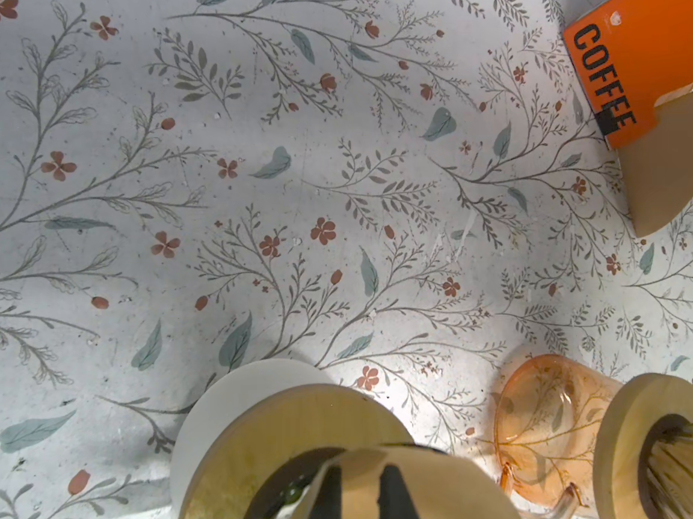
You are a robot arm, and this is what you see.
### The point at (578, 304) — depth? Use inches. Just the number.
13.6

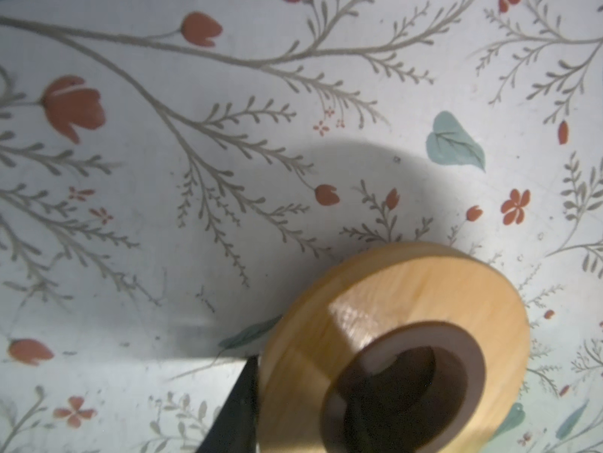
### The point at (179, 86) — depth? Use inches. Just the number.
3.0

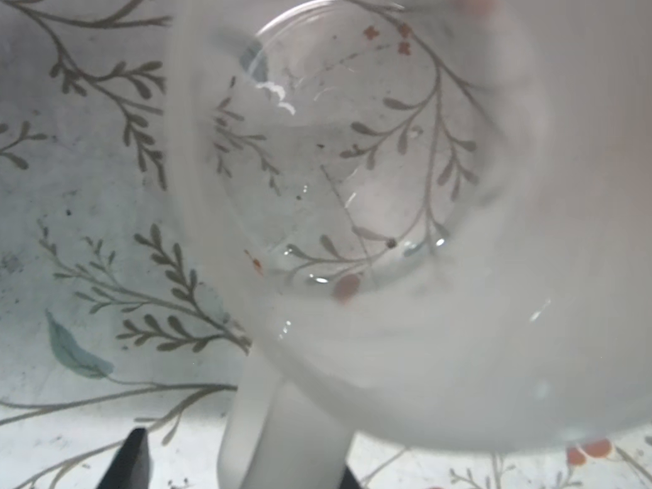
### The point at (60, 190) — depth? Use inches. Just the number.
4.7

